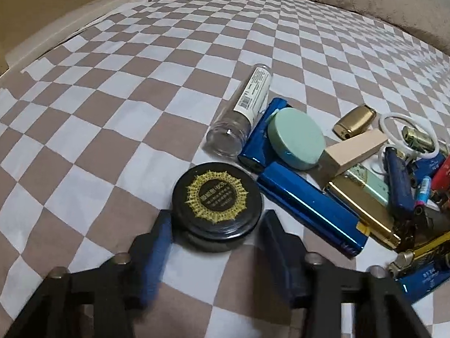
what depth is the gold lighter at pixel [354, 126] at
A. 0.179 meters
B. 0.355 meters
A

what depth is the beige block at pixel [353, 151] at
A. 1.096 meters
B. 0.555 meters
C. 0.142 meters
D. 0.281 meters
C

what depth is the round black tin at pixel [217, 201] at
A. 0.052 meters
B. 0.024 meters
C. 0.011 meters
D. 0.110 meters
D

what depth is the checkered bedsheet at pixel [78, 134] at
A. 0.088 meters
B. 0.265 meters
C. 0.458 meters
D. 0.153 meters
D

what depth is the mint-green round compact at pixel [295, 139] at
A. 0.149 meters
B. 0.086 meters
A

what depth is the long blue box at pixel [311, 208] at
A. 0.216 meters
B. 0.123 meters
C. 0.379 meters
B

